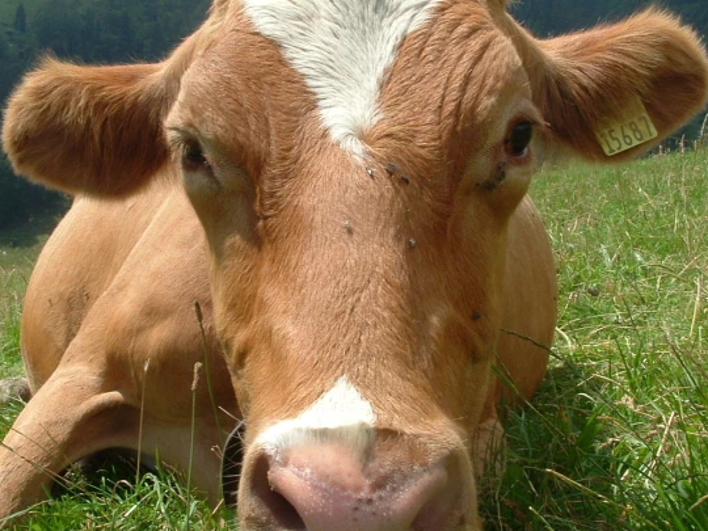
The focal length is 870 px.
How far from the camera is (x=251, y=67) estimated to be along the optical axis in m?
2.45

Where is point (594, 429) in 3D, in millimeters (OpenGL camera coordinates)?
(858, -585, -3138)

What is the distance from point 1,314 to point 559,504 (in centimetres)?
642

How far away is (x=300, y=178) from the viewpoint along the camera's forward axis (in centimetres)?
219

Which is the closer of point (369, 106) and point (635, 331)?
point (369, 106)

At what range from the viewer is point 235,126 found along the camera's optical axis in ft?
7.81

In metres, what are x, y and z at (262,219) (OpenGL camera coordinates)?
(-0.24, 0.12, -2.29)

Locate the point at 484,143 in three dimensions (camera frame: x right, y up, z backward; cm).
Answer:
(36, 34, -241)

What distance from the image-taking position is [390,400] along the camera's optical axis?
1.79 metres

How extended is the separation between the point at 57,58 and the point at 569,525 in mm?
2814

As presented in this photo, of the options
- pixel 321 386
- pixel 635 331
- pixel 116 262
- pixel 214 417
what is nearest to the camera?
pixel 321 386

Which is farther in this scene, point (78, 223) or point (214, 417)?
point (78, 223)

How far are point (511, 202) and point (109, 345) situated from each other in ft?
6.34

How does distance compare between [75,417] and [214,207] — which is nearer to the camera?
[214,207]

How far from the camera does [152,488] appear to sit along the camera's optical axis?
321cm

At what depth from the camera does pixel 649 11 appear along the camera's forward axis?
12.5ft

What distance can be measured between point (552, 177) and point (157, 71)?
7571 millimetres

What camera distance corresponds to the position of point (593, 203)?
793 centimetres

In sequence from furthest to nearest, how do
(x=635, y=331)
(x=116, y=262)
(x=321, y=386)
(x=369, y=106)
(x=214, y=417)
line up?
1. (x=116, y=262)
2. (x=635, y=331)
3. (x=214, y=417)
4. (x=369, y=106)
5. (x=321, y=386)

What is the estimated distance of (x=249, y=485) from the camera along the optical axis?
6.01 feet

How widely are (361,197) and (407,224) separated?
131 millimetres

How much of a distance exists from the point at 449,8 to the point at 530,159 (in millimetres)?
516

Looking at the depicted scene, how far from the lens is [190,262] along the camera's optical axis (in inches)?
141
